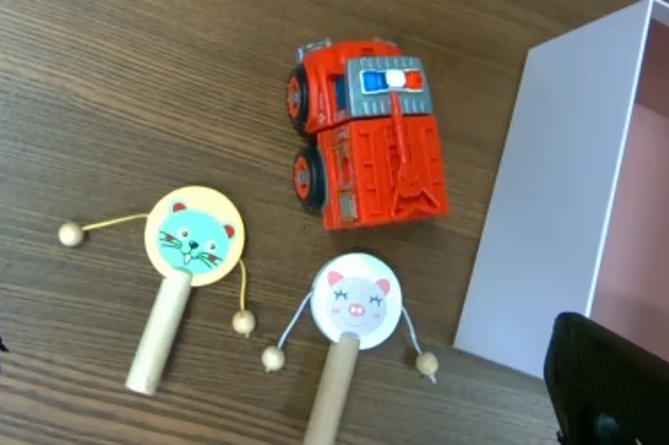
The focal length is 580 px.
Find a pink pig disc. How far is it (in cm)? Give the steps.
Location: (355, 302)
Edges: (313, 288), (400, 310)
Span in pixels = sqrt((400 - 313)^2 + (310 - 288)^2) = 90 px
Actual span: about 5.0 cm
Distance = focal length * actual span / span in pixels = 580 * 5.0 / 90 = 32.2 cm
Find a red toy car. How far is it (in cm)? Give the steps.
Location: (359, 99)
Edges: (352, 41), (374, 225)
Span in pixels = sqrt((374 - 352)^2 + (225 - 41)^2) = 185 px
Actual span: about 9.0 cm
Distance = focal length * actual span / span in pixels = 580 * 9.0 / 185 = 28.2 cm
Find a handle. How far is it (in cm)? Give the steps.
Location: (163, 322)
Edges: (138, 393), (180, 271)
Span in pixels = sqrt((180 - 138)^2 + (393 - 271)^2) = 129 px
Actual span: about 5.8 cm
Distance = focal length * actual span / span in pixels = 580 * 5.8 / 129 = 26.1 cm
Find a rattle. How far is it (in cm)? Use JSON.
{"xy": [195, 225], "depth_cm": 28.9}
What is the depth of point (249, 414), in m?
0.291
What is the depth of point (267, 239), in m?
0.307
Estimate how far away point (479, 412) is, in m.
0.321
